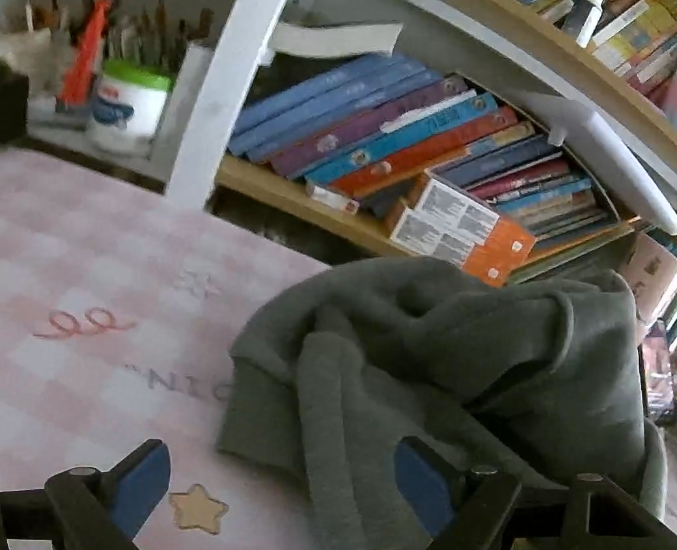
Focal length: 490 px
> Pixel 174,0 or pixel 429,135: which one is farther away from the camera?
pixel 174,0
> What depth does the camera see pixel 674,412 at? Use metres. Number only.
0.552
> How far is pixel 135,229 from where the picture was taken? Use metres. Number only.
0.366
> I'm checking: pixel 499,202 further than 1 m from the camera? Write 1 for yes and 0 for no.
0
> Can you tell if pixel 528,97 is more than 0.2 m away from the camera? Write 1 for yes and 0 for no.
1
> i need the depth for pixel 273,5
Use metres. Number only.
0.383
